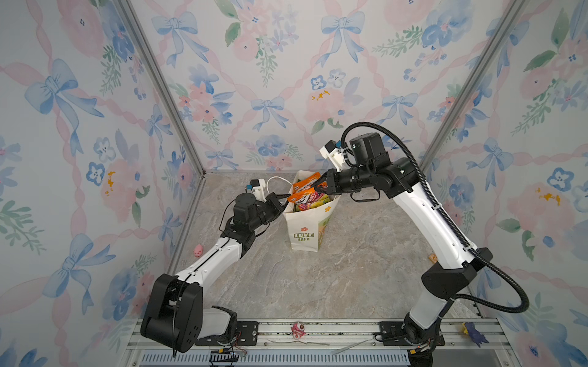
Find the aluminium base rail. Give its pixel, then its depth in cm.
(327, 343), 74.0 cm
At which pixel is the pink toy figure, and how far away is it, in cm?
(297, 329), 72.0 cm
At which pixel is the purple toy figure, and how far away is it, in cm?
(469, 329), 74.8 cm
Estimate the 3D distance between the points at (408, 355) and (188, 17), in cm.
129.5
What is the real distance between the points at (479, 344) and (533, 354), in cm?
12.7
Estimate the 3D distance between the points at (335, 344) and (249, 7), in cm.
112.4
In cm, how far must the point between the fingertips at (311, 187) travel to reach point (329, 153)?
11.5
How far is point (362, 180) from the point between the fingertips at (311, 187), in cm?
16.5
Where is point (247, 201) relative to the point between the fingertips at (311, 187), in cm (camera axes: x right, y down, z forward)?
-18.3, 4.0, -3.4
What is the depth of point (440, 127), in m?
1.050
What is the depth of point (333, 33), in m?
0.789
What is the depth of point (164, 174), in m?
0.945
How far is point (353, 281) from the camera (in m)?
0.872
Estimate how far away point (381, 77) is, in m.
0.895
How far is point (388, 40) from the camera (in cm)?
80.3
